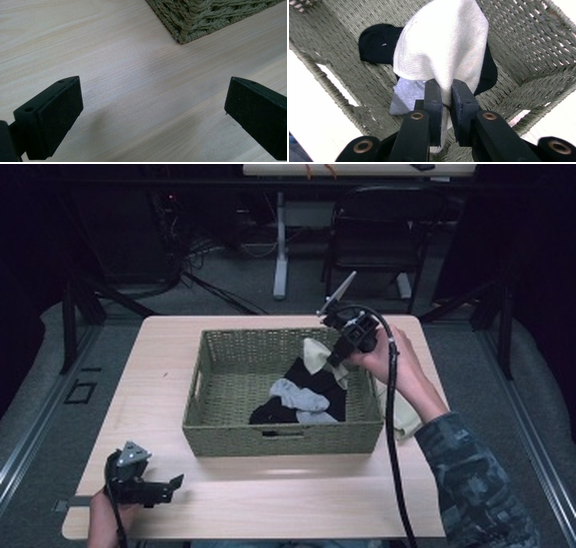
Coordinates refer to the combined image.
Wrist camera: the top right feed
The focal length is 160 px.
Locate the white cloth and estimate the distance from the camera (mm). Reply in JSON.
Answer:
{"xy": [447, 50], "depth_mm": 96}

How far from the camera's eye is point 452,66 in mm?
100

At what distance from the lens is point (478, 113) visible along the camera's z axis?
0.243ft

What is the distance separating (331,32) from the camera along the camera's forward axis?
0.297 m

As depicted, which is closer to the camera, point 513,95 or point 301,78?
point 513,95

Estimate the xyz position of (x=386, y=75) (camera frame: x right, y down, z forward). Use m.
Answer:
(-0.085, -0.011, 0.292)

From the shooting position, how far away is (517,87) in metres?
0.285

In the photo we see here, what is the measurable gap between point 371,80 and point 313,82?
11.3 cm

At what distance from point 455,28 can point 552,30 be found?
17.1cm

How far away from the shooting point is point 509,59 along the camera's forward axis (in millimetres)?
289

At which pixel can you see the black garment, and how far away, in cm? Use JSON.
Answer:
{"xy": [376, 42], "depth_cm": 28.2}

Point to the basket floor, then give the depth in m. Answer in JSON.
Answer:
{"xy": [342, 57], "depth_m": 0.294}

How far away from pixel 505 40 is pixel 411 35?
240mm

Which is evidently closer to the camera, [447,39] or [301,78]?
[447,39]

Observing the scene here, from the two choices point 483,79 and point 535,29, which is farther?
point 483,79

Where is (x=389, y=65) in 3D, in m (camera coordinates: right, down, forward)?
(-0.080, -0.030, 0.293)

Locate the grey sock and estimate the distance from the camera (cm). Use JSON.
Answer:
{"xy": [408, 93], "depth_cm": 26.5}

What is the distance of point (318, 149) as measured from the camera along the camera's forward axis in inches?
11.43

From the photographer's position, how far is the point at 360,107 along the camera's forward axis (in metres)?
0.210

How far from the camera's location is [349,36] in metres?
0.296

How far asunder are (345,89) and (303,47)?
7.4cm
